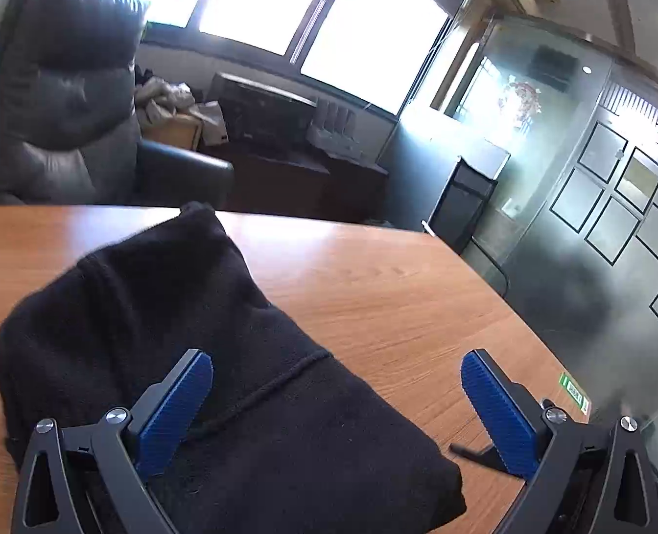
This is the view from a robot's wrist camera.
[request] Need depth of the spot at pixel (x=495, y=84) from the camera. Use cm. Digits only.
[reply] 172.1
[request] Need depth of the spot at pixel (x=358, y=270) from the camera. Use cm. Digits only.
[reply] 54.3
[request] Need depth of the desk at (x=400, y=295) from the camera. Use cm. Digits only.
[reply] 53.4
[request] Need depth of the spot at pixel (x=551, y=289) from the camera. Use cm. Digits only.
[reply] 148.6
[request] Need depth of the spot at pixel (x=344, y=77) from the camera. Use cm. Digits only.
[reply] 180.6
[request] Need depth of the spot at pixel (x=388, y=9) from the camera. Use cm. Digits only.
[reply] 153.8
